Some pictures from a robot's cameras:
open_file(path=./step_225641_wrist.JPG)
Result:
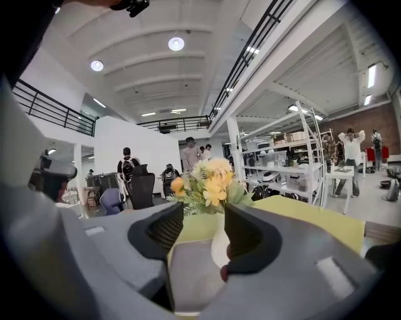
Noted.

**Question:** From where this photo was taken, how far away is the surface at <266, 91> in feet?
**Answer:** 6.3 feet

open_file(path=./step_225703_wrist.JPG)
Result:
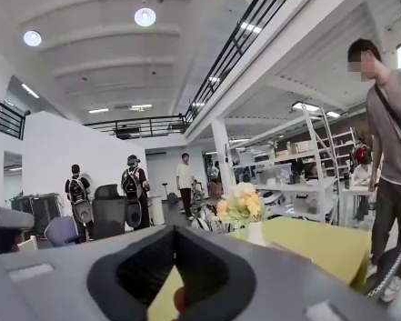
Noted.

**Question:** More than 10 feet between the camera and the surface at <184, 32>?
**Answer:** yes

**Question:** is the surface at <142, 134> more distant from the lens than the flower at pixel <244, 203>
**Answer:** yes

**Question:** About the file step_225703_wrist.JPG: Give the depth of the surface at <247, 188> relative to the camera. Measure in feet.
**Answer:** 1.6 feet

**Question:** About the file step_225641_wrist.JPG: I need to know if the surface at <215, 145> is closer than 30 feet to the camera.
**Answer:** yes

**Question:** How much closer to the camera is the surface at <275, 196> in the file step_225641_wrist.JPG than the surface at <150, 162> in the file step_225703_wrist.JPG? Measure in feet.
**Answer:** 16.5 feet

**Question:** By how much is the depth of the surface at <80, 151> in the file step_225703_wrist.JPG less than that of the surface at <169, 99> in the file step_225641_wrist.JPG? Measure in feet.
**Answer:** 11.9 feet

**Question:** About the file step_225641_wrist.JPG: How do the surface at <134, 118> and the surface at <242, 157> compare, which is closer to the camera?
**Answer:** the surface at <242, 157>

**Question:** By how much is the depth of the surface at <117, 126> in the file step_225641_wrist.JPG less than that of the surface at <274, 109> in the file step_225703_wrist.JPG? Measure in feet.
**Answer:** 3.8 feet

